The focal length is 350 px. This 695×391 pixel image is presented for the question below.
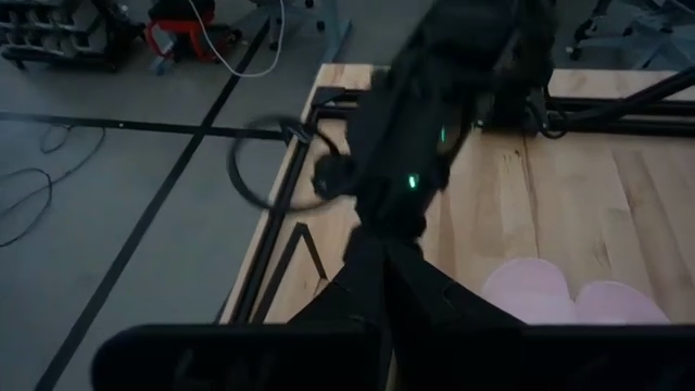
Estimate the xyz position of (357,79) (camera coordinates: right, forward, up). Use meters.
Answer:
(0.018, 0.783, 0.265)

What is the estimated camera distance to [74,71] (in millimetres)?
2737

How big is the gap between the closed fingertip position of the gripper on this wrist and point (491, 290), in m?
0.340

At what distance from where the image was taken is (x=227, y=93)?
234.6 cm

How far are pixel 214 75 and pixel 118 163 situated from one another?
35.42 inches

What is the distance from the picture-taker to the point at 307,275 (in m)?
0.519

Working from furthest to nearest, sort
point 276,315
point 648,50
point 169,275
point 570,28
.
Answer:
point 570,28 → point 648,50 → point 169,275 → point 276,315

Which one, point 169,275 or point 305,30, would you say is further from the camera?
point 305,30

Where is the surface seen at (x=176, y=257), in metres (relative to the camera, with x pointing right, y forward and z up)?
(-0.802, 1.619, -0.274)

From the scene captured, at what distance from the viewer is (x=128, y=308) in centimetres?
149.3

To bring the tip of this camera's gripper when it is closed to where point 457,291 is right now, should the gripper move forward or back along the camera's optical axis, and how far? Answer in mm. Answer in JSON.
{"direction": "back", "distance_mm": 38}

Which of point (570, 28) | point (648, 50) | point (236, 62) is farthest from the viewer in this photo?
point (236, 62)

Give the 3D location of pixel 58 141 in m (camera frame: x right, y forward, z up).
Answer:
(-1.870, 2.228, 0.365)

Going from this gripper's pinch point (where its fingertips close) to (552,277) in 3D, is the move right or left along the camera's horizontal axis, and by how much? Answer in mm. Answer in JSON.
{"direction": "right", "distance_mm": 224}

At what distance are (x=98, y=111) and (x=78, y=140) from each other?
28.9 cm

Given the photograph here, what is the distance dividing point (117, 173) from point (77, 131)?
1.953 ft

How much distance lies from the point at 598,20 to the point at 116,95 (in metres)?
3.168

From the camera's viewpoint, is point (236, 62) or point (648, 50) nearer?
point (648, 50)

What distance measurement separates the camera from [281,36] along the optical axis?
8.715 feet

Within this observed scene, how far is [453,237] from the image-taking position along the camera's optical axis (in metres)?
0.532

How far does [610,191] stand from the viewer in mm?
550

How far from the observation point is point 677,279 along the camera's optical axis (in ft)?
1.509

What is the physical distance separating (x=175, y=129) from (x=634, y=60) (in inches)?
107.38

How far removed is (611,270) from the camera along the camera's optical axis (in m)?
0.476

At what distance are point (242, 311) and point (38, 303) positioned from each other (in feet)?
5.490

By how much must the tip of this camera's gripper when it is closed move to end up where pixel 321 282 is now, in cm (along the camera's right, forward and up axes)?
(-5.0, 39.7, -10.2)

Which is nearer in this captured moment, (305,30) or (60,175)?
(60,175)
